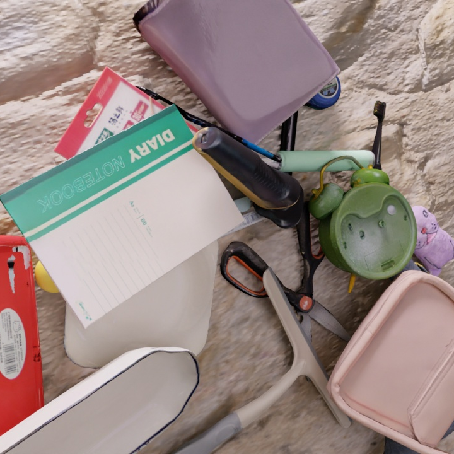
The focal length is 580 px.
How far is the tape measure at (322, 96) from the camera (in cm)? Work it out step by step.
Opposite edges: (304, 105), (337, 75)
True size across the view ≈ 5.6 cm
Size in pixels = √((337 − 304)² + (105 − 75)²) = 45 px
Depth = focal length × true size ÷ size in pixels = 580 × 5.6 ÷ 45 = 72.2 cm
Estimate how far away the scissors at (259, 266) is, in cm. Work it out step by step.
Opposite edges: (302, 206), (346, 341)
True size across the view ≈ 17.8 cm
Size in pixels = √((346 − 302)² + (341 − 206)²) = 142 px
Depth = focal length × true size ÷ size in pixels = 580 × 17.8 ÷ 142 = 72.7 cm
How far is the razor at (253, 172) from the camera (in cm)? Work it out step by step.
Opposite edges: (193, 141), (301, 212)
True size across the view ≈ 14.4 cm
Size in pixels = √((301 − 193)² + (212 − 141)²) = 129 px
Depth = focal length × true size ÷ size in pixels = 580 × 14.4 ÷ 129 = 64.7 cm
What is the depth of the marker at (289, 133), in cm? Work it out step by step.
Opposite edges: (296, 111), (292, 150)
True size across the view ≈ 4.9 cm
Size in pixels = √((296 − 292)² + (150 − 111)²) = 39 px
Depth = focal length × true size ÷ size in pixels = 580 × 4.9 ÷ 39 = 72.9 cm
